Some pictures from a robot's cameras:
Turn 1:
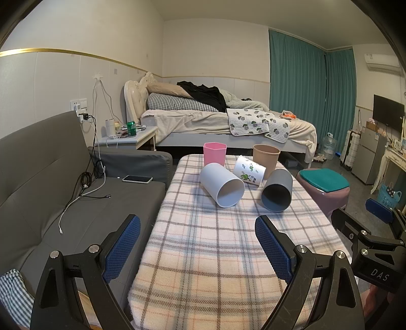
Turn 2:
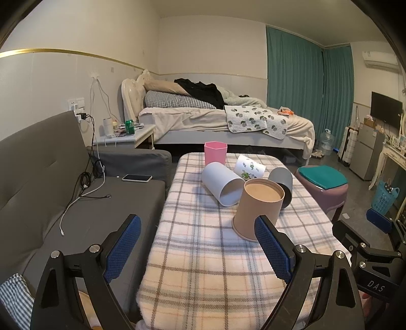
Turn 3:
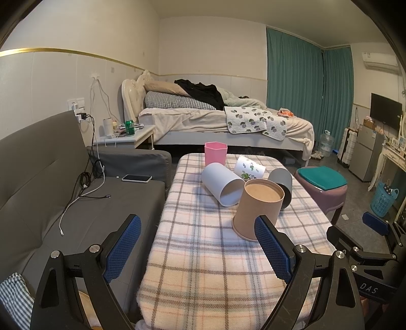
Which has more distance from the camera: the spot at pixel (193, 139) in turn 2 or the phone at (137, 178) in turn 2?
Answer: spot at pixel (193, 139) in turn 2
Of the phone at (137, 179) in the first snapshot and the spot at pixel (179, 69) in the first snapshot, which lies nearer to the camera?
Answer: phone at (137, 179) in the first snapshot
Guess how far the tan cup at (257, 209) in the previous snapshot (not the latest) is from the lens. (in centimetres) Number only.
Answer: 22.5
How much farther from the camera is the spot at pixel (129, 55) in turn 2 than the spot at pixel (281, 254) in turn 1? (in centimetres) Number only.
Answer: 122.8
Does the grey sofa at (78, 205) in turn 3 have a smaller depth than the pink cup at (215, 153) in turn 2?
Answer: no
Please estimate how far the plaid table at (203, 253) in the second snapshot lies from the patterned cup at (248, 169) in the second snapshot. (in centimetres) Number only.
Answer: 25.8
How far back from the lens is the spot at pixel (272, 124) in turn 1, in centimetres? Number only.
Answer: 139.9
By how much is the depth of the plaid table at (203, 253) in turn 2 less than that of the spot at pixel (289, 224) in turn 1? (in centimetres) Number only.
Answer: 4.2
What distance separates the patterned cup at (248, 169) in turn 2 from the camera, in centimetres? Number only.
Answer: 40.6
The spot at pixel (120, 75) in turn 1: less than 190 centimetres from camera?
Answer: yes
